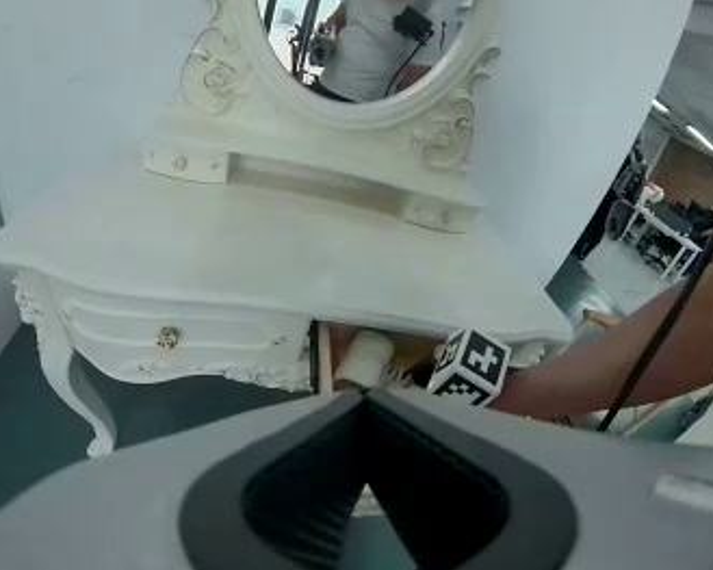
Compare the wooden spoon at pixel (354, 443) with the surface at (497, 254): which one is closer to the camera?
I can't spot any wooden spoon.

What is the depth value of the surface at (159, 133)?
Roughly 539 mm.

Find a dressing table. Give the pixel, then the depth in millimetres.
(282, 228), 573 mm

